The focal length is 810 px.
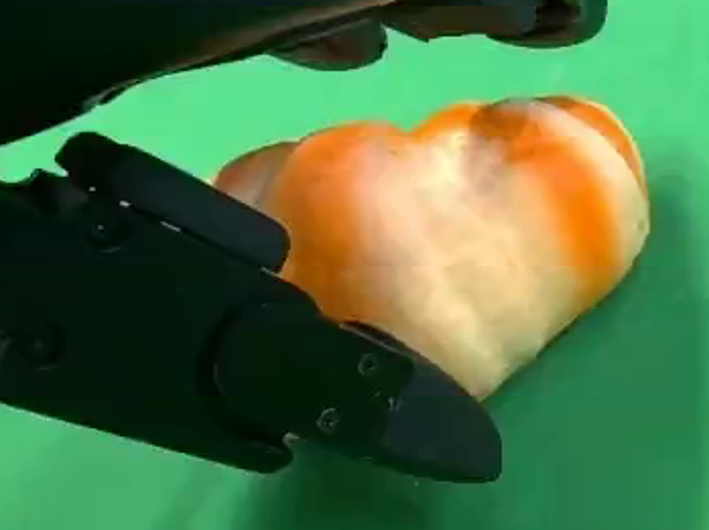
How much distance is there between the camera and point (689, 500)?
12.6 cm

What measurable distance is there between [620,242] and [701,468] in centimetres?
4.5

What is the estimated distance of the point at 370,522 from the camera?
14.9 centimetres

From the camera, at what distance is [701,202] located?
182 millimetres

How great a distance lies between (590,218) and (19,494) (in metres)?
0.142

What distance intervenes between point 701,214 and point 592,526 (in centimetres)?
8.5

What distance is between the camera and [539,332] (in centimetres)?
15.0

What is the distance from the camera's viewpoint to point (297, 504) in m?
0.159

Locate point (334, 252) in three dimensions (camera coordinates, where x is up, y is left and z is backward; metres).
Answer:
(0.002, 0.003, -0.140)

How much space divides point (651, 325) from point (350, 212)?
67mm

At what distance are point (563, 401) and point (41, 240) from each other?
103mm

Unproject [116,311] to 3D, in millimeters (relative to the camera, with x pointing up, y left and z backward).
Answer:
(-5, 25, -89)

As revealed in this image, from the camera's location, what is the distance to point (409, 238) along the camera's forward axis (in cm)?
14.0

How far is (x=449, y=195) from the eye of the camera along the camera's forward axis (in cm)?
14.5

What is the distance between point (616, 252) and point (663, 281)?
21 mm

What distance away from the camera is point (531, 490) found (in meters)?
0.140

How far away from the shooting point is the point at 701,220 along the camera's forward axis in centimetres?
17.7

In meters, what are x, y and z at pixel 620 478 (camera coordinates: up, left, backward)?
(-0.036, -0.045, -0.134)
